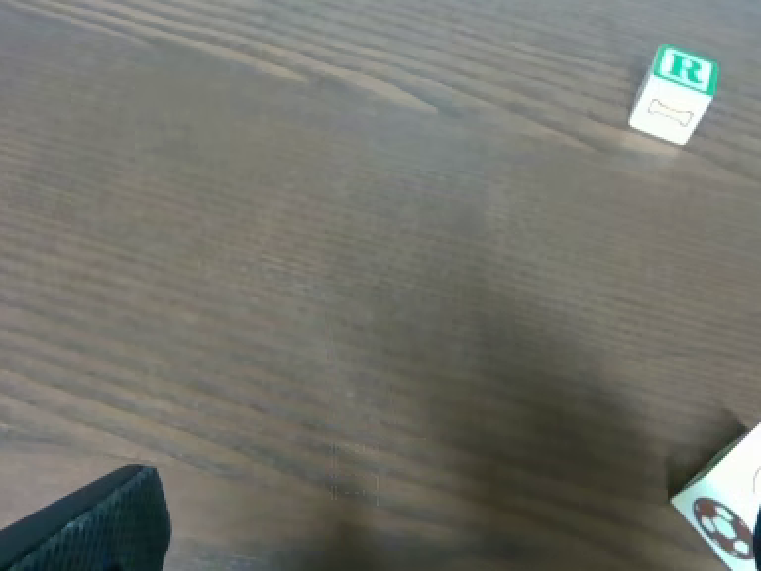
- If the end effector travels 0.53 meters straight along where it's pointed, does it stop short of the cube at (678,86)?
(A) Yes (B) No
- B
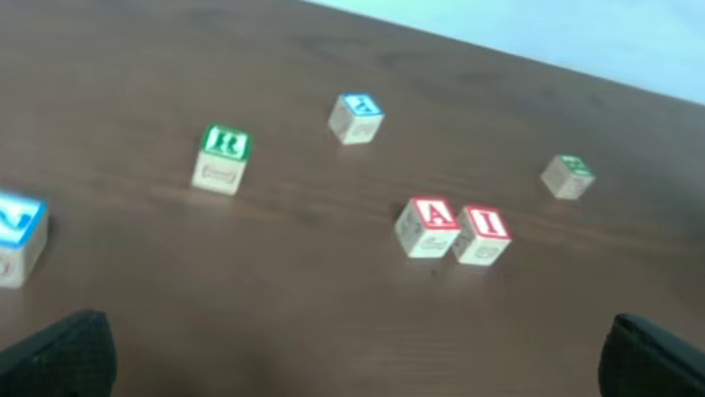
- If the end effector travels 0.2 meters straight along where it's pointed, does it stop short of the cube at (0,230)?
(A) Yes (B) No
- B
